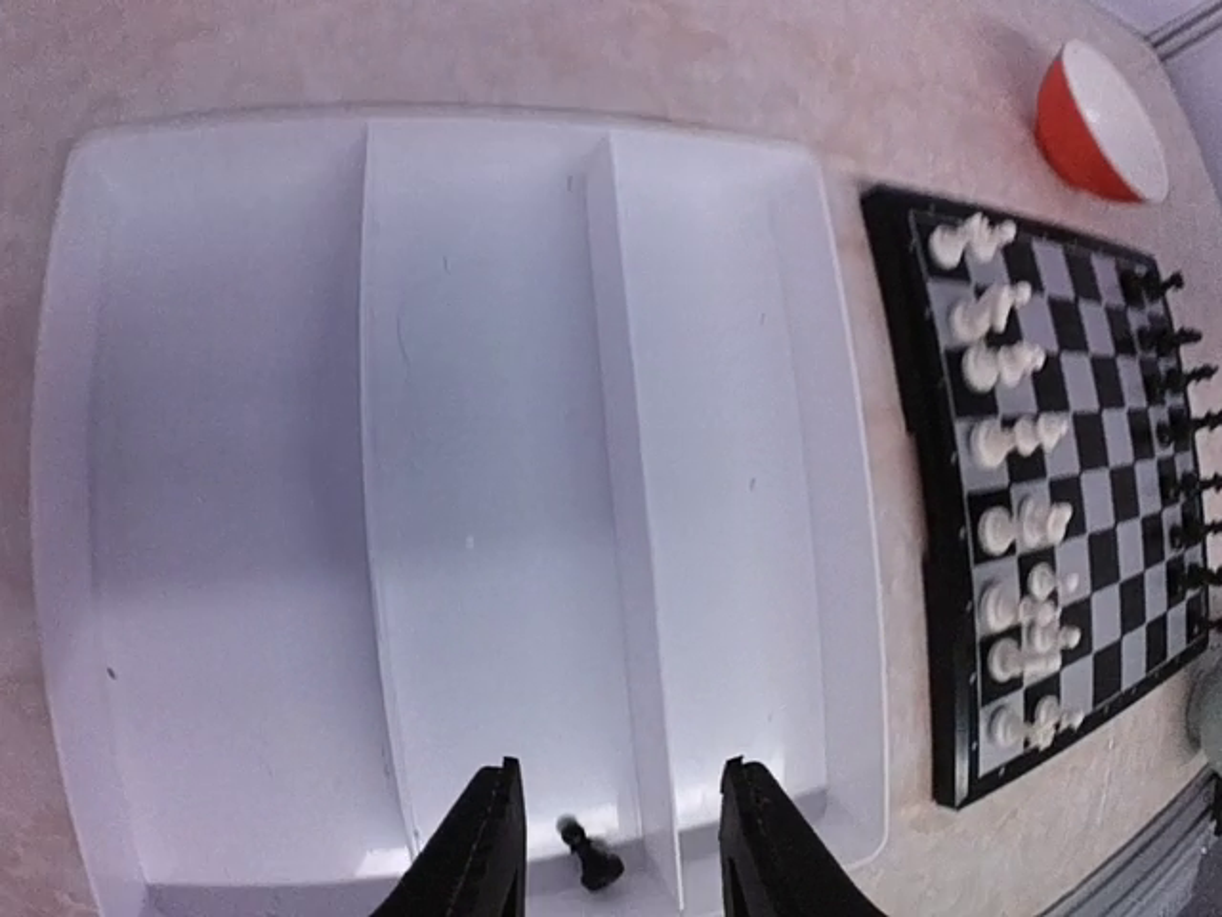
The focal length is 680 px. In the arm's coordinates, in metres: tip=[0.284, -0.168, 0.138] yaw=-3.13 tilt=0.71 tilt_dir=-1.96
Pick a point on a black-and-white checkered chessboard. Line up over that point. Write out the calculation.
Black-and-white checkered chessboard: pixel (1142, 629)
Spot straight below the gripper: (500, 685)
Error right in the image ~ 0.355 m
Error up in the image ~ -0.014 m, after correcting for the viewing angle (in raw pixels, the point is above the landing spot)
Image right, in the arm's axes = (cos(yaw), sin(yaw)) = (cos(-3.13), sin(-3.13)) = (-1.000, -0.012)
Image up, in the arm's axes = (-sin(yaw), cos(yaw)) = (0.012, -1.000)
Move = error right * image right + error up * image up = 0.355 * (-1.000, -0.012) + (-0.014) * (0.012, -1.000) = (-0.355, 0.010) m
New position = tip + move = (0.284, -0.168) + (-0.355, 0.010) = (-0.071, -0.158) m
Distance to move = sqrt((-0.355)**2 + 0.010**2) = 0.355 m
Lined up before moving (within 0.02 m)? 0.355 >= 0.02, so no
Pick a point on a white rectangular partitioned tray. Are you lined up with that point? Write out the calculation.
White rectangular partitioned tray: pixel (451, 444)
Spot straight below the gripper: (500, 685)
Error right in the image ~ -0.016 m
Error up in the image ~ 0.078 m
Image right, in the arm's axes = (cos(yaw), sin(yaw)) = (cos(-3.13), sin(-3.13)) = (-1.000, -0.012)
Image up, in the arm's axes = (-sin(yaw), cos(yaw)) = (0.012, -1.000)
Move = error right * image right + error up * image up = -0.016 * (-1.000, -0.012) + 0.078 * (0.012, -1.000) = (0.017, -0.078) m
New position = tip + move = (0.284, -0.168) + (0.017, -0.078) = (0.301, -0.246) m
Distance to move = sqrt(0.017**2 + (-0.078)**2) = 0.080 m
Lined up (within 0.02 m)? 0.080 >= 0.02, so no
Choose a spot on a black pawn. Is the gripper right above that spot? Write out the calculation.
Black pawn: pixel (600, 864)
Spot straight below the gripper: (500, 685)
Error right in the image ~ 0.030 m
Error up in the image ~ -0.063 m
Image right, in the arm's axes = (cos(yaw), sin(yaw)) = (cos(-3.13), sin(-3.13)) = (-1.000, -0.012)
Image up, in the arm's axes = (-sin(yaw), cos(yaw)) = (0.012, -1.000)
Move = error right * image right + error up * image up = 0.030 * (-1.000, -0.012) + (-0.063) * (0.012, -1.000) = (-0.031, 0.063) m
New position = tip + move = (0.284, -0.168) + (-0.031, 0.063) = (0.253, -0.105) m
Distance to move = sqrt((-0.031)**2 + 0.063**2) = 0.070 m
Lined up (within 0.02 m)? 0.070 >= 0.02, so no
